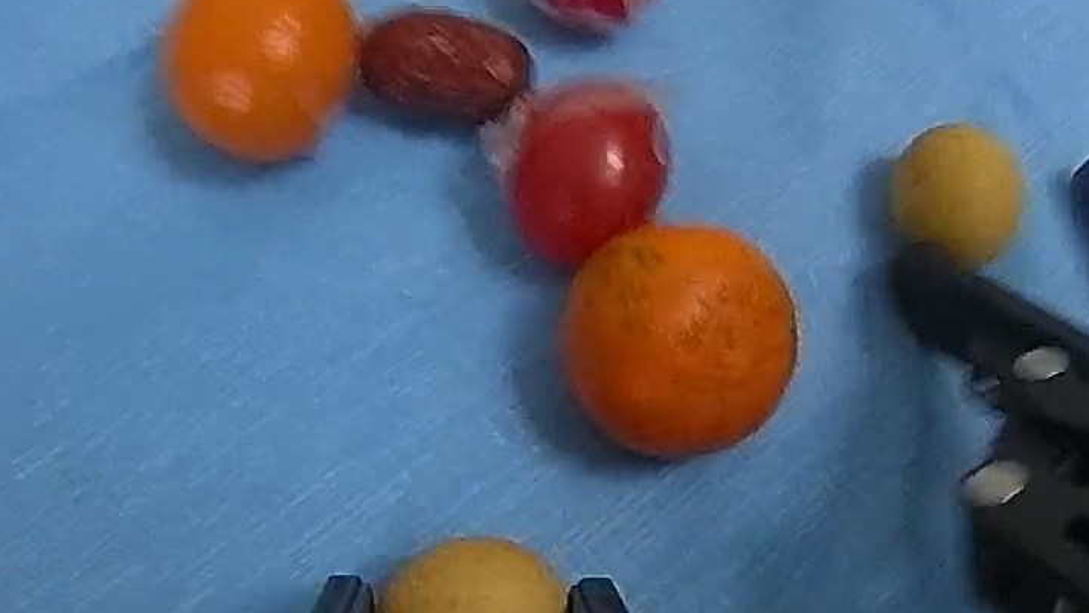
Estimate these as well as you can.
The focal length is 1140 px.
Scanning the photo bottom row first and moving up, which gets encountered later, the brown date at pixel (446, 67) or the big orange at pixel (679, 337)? the brown date
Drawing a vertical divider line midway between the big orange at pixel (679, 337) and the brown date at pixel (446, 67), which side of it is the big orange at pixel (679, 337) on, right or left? right
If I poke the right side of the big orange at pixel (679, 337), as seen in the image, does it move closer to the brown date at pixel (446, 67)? yes
